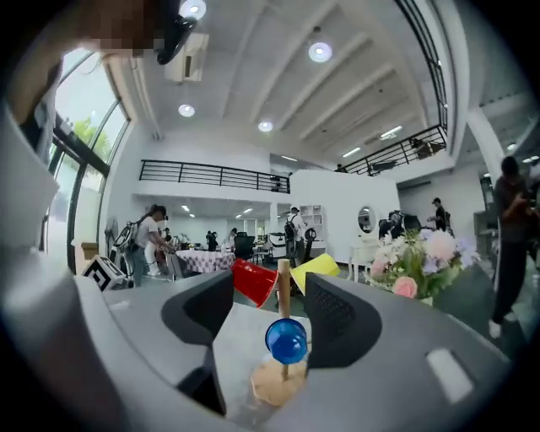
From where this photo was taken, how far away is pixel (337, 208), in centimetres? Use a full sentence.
From the lens, pixel (337, 208) is about 350.8 centimetres away.

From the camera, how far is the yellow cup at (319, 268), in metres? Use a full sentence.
Looking through the camera, the yellow cup at (319, 268) is about 0.216 metres away.

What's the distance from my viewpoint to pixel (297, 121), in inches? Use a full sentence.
The distance between the lens and pixel (297, 121) is 215.4 inches.

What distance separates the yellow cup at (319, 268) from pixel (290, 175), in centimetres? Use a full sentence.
The distance of the yellow cup at (319, 268) from pixel (290, 175) is about 583.1 centimetres.

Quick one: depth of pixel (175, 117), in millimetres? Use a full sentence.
From the viewpoint of this photo, pixel (175, 117) is 3862 millimetres away.

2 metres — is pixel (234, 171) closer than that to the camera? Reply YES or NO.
NO

